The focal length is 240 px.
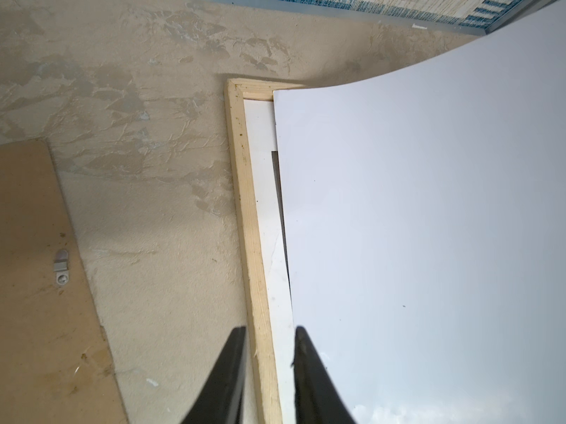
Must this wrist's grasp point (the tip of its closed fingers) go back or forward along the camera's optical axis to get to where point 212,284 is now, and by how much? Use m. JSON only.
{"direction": "forward", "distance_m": 0.107}

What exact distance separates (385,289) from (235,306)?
0.486ft

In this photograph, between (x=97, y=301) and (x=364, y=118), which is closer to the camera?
(x=97, y=301)

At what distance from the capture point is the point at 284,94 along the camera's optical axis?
0.245 m

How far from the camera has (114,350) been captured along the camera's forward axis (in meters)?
0.169

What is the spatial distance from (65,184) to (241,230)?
0.459 feet

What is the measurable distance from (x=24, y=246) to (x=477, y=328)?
0.370 metres

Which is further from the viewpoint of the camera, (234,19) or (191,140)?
(234,19)

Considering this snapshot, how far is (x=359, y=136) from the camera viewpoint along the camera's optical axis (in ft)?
0.868

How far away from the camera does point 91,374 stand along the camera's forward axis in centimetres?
16.0

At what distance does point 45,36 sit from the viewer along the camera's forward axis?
7.27 inches

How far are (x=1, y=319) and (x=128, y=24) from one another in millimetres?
246

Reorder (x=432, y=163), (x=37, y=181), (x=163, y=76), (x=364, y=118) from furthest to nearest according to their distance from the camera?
(x=364, y=118) → (x=432, y=163) → (x=163, y=76) → (x=37, y=181)

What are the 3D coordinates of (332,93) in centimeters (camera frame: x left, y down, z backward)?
(-5.4, -12.5, -26.6)

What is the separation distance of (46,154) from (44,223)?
1.98 inches

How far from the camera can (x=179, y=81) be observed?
0.221 m

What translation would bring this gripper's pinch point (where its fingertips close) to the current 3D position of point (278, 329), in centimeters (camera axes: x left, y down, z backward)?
(-0.2, 4.6, -11.3)

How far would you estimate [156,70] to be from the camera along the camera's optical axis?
21.5cm

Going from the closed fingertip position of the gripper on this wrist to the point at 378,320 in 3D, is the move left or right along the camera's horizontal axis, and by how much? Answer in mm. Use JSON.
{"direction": "right", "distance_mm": 98}

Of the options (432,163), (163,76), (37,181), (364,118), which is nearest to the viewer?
(37,181)

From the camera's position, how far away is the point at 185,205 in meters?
0.204

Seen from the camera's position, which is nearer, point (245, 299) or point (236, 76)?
point (245, 299)

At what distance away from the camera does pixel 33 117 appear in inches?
6.80

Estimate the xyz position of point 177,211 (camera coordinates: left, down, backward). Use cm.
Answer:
(9.2, -0.1, -20.1)

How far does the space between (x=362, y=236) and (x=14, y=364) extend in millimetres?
286

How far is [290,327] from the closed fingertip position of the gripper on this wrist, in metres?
0.128

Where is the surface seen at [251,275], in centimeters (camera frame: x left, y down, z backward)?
(2.7, 4.9, -19.7)
